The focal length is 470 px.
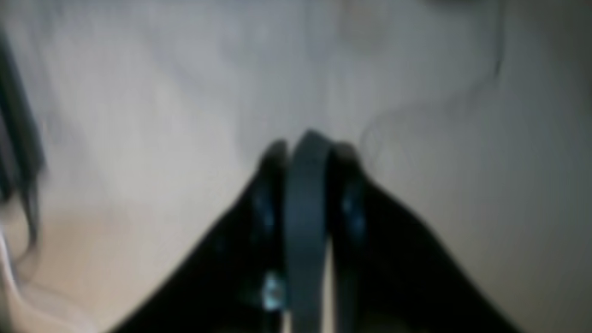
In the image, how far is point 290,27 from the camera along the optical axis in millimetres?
192

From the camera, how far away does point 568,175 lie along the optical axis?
22.6cm

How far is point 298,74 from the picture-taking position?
0.651ft

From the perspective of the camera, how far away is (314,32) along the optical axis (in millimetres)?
194

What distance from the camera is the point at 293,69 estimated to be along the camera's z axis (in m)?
0.198

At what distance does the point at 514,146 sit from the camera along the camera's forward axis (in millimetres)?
217
